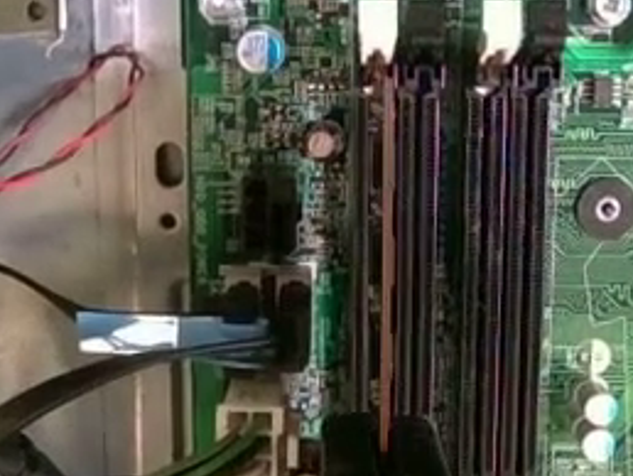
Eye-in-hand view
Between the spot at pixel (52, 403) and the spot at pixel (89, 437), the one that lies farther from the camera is the spot at pixel (89, 437).
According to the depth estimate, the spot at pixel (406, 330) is 7.1 in from the camera.
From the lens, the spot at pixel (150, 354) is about 6.9 in away.
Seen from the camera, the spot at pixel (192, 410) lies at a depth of 8.0 in.
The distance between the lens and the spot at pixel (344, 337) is 7.3 in.
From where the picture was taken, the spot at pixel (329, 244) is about 7.3 in away.
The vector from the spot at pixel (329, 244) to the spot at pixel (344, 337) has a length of 0.7 in.
